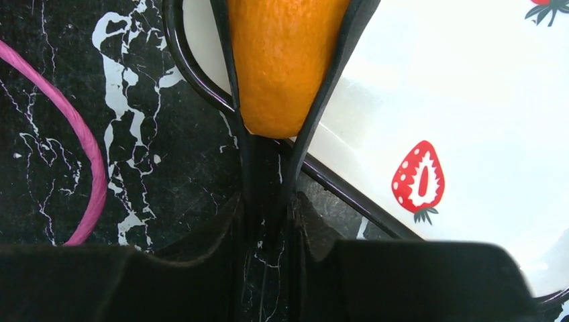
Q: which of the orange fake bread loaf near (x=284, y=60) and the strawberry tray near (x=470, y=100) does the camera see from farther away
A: The strawberry tray
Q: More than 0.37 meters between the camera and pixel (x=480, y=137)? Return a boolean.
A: False
